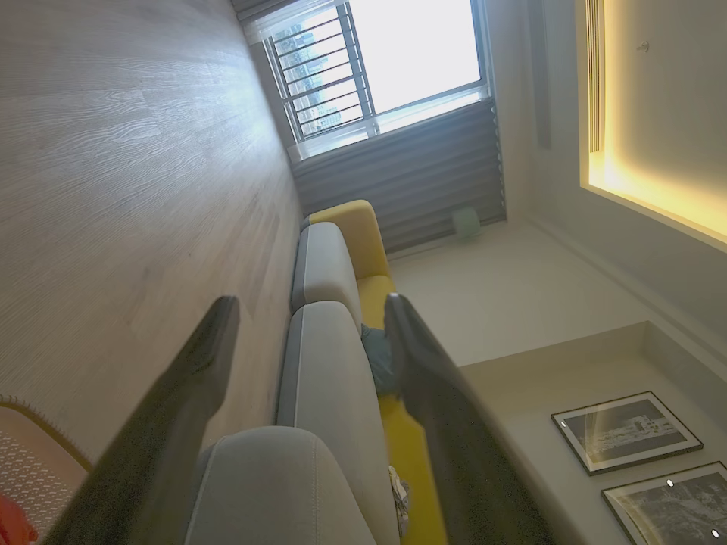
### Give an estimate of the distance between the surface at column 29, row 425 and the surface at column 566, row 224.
11.9 ft.

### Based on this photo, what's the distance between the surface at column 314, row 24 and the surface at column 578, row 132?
7.3 ft.

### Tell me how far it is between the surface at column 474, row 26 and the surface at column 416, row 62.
1.8 ft.

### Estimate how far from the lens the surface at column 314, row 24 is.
9.8 ft.

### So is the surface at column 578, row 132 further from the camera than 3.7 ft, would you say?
Yes.

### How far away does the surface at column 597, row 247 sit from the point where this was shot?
9.8 ft.

